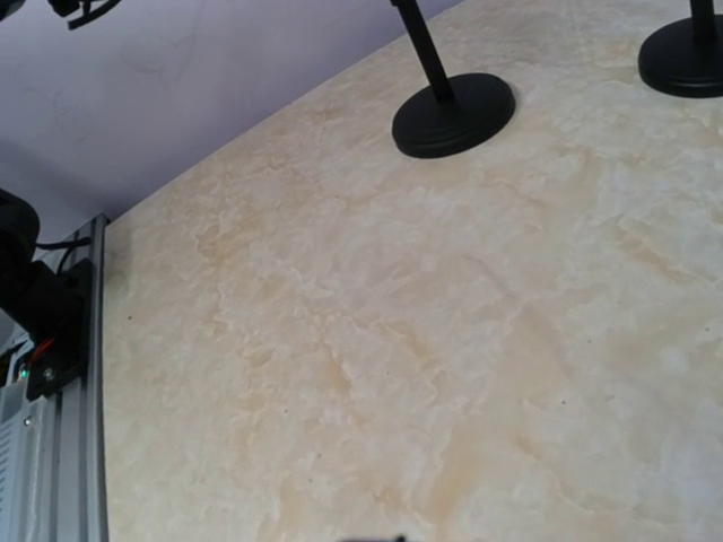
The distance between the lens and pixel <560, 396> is 28 centimeters.
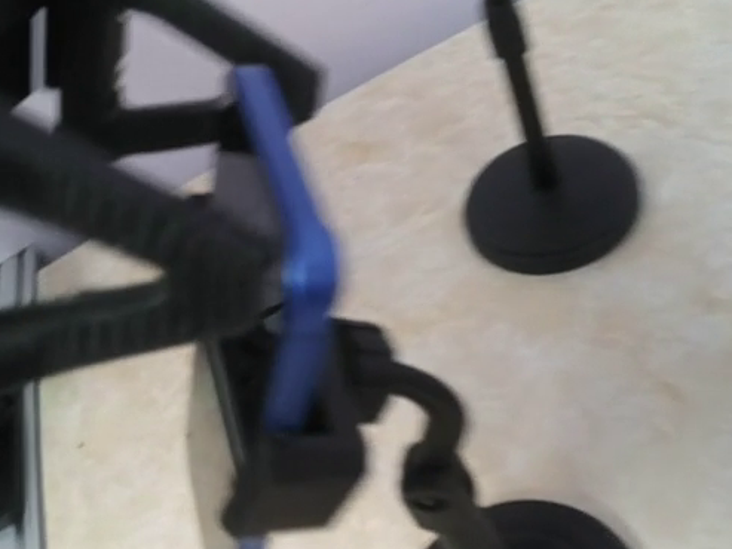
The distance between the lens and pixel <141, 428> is 48 centimeters.
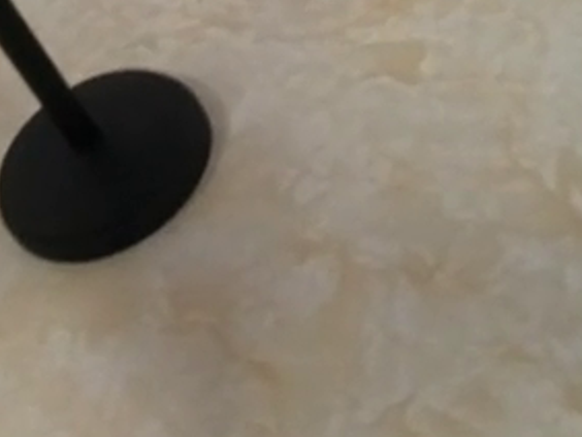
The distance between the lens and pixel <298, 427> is 39 centimeters.
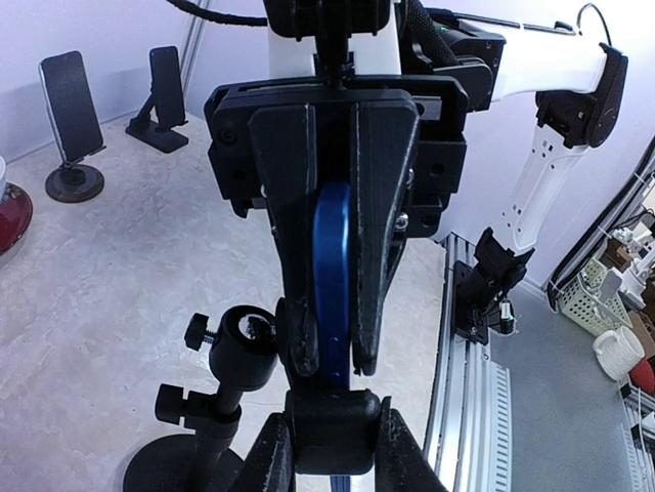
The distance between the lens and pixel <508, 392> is 46 centimeters.
